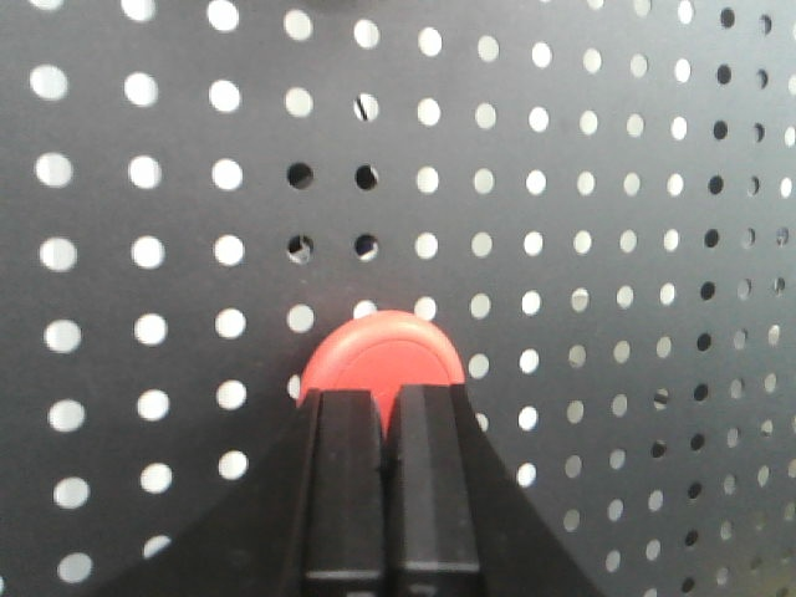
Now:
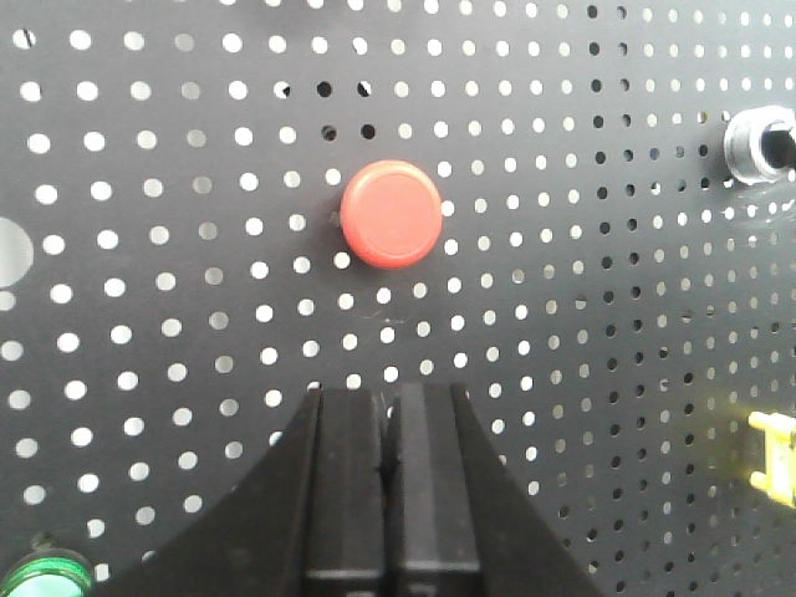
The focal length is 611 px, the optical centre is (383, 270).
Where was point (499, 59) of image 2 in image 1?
[582, 138]
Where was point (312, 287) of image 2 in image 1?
hidden
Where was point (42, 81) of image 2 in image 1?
out of view
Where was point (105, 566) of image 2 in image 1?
out of view
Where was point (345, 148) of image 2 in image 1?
[324, 271]
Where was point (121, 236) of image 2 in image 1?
out of view
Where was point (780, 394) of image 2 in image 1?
out of view
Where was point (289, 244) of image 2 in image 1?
[217, 425]
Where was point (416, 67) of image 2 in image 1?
[453, 146]
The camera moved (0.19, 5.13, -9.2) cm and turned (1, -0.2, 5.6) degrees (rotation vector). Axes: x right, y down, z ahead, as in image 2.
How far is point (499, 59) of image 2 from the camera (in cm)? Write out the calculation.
Same point in image 1: (582, 138)
Lens distortion: small
Without the rotation = (582, 138) rotated by (-1, 0.2, -5.6) degrees = (570, 130)
Parallax in x = 570 - 499 = 71 px
Pixels from centre = 570 - 383 = 187 px
Depth = (focal length × move right - pixels from centre × move ahead) / parallax = (611 × 0.19 - 187 × (-9.2)) / 71 = (116.09 - (-1720.4)) / 71 = 1836.49 / 71 = 25.9 cm
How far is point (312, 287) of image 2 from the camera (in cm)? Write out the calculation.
Same point in image 1: hidden, so can't triangulate
Estimated depth ≈ 23.7 cm
